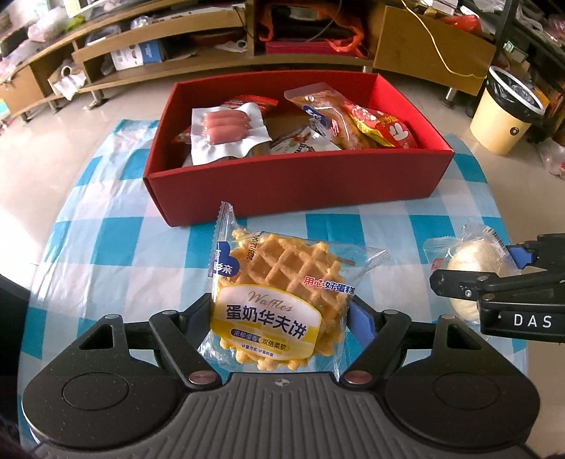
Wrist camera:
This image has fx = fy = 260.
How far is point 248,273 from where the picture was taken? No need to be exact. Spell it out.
thirteen centimetres

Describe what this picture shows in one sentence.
A black robot gripper is over a packaged waffle on a blue and white checked cloth, with a red box of snack packets behind it and part of another robot arm on the right.

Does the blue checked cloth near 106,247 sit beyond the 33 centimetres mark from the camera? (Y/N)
N

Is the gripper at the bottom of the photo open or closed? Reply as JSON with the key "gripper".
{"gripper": "open"}

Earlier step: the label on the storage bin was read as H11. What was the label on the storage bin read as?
H11

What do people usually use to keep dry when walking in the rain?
An umbrella

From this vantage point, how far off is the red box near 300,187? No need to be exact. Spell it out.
twenty-two centimetres

